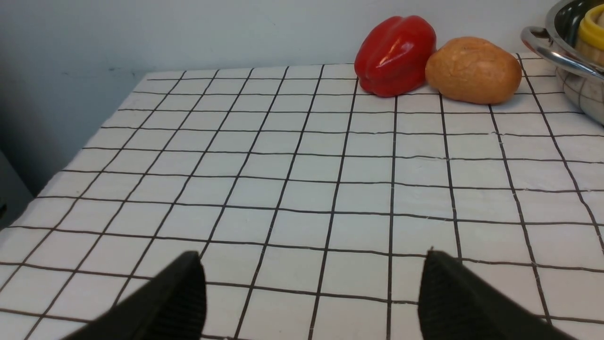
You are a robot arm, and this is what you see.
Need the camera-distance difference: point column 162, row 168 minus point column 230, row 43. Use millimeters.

-132 mm

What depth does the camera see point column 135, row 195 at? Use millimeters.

376 mm

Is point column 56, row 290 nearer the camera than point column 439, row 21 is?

yes

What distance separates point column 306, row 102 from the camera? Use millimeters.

476 mm

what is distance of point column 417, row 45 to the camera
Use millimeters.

440 mm

